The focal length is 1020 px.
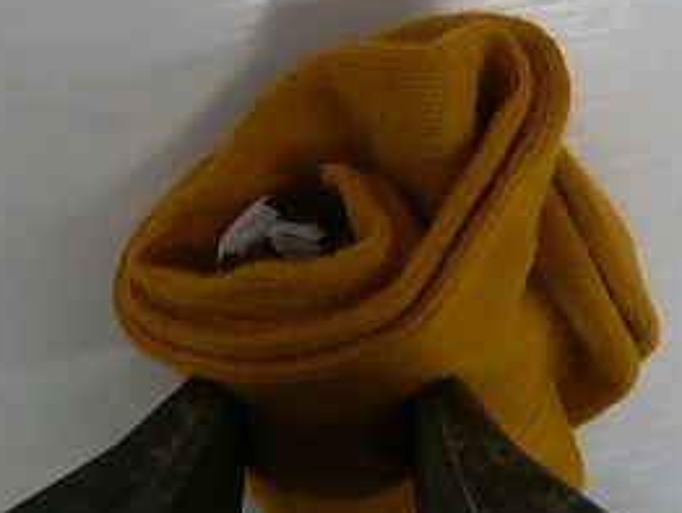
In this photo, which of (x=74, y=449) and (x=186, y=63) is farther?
(x=74, y=449)

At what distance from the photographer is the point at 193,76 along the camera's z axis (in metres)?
0.141

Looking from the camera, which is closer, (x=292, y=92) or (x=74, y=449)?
(x=292, y=92)

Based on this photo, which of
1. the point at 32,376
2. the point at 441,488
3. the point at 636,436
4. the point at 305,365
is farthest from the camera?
the point at 636,436

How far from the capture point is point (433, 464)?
112 mm

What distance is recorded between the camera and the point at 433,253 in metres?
0.130

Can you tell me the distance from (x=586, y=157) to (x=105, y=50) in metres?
0.079

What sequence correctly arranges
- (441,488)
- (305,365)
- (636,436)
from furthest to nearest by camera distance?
(636,436), (305,365), (441,488)

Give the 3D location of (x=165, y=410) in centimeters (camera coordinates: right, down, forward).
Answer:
(-2.1, 1.8, 12.3)

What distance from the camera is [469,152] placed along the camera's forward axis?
0.442 ft

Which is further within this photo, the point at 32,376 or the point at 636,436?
the point at 636,436

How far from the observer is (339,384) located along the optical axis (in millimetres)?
133

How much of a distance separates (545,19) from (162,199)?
62mm

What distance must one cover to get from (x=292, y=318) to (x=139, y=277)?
0.076ft

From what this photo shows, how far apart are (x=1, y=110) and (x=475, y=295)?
6.7cm

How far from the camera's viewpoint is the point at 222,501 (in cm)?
11.9

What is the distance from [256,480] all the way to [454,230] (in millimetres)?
49

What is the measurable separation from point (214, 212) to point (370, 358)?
0.105ft

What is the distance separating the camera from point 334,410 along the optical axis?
137mm

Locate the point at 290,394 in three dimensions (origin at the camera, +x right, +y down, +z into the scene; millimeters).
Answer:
(-7, 18, 134)

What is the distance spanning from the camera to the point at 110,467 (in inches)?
4.03

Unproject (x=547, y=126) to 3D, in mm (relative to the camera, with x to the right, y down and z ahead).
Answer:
(28, -17, 135)

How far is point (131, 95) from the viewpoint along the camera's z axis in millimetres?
140
